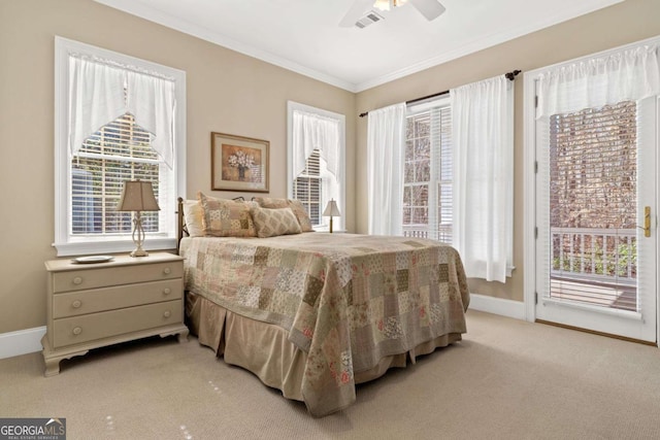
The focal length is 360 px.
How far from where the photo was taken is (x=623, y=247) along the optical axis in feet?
9.91

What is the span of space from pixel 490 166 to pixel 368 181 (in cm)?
171

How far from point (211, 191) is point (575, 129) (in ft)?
11.7

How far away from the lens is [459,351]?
2.72 meters

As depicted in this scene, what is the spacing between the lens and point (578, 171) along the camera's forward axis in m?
3.25

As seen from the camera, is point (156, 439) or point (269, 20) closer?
point (156, 439)

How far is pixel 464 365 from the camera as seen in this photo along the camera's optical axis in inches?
97.4

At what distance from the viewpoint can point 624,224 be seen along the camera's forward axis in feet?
9.89

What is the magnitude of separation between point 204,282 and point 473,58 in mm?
3649

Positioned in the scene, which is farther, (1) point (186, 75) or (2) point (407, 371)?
(1) point (186, 75)

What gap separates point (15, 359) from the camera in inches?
101

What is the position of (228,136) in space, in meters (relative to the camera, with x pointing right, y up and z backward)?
(-1.10, 0.90, -3.85)

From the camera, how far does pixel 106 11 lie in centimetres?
304

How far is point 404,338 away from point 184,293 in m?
1.88

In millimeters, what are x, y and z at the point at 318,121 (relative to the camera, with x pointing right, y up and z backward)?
(-159, 1331, -4793)

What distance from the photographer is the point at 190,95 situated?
11.7ft

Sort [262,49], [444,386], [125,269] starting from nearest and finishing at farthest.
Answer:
1. [444,386]
2. [125,269]
3. [262,49]

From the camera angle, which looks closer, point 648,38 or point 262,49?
point 648,38

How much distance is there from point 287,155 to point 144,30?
1894 mm

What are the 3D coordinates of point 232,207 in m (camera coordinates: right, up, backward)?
(-0.90, 0.11, -3.31)

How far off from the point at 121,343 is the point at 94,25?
2641 millimetres

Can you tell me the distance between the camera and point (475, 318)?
3.62m

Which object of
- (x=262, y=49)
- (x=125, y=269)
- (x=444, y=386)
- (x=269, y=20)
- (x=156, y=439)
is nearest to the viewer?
(x=156, y=439)
